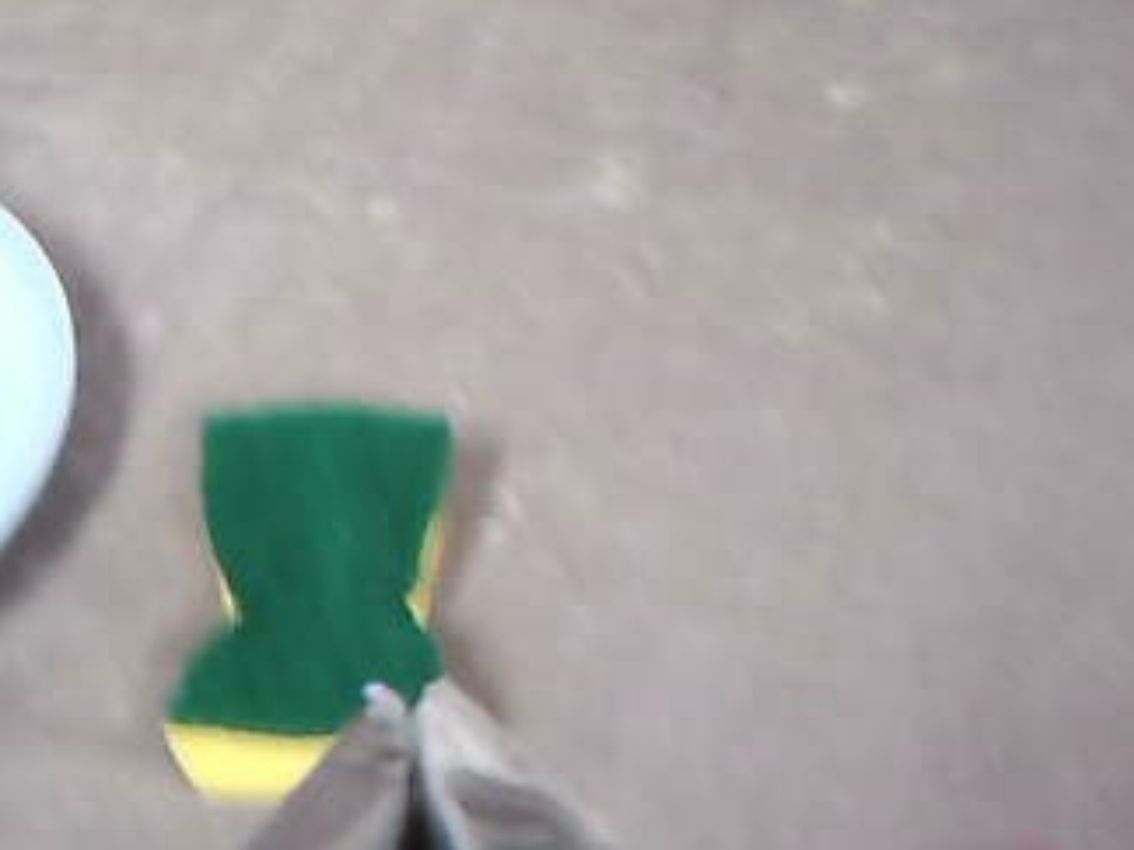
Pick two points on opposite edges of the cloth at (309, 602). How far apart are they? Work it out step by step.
True size ≈ 5.5 cm
Edge pixels: (220, 594), (433, 615)
Size in the image = sqrt((433 - 220)^2 + (615 - 594)^2) = 214 px
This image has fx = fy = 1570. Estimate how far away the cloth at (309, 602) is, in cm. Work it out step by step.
Distance = focal length * true size / size in the image = 1570 * 5.5 / 214 = 40.4 cm
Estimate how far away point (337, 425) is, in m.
0.410
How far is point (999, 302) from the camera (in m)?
0.472
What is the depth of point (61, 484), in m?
0.449
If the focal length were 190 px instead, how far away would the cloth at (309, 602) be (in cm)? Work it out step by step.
Distance = focal length * true size / size in the image = 190 * 5.5 / 214 = 4.9 cm
